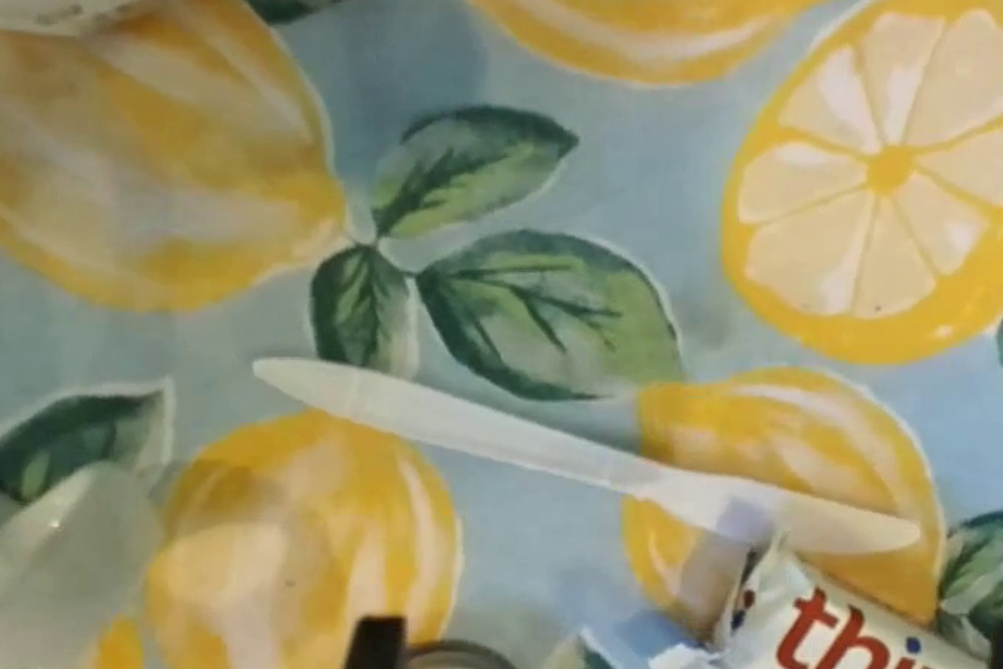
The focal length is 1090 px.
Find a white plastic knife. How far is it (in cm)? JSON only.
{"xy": [739, 509], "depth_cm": 24.8}
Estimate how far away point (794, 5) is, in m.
0.209
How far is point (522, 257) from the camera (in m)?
0.222
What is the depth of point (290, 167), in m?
0.211
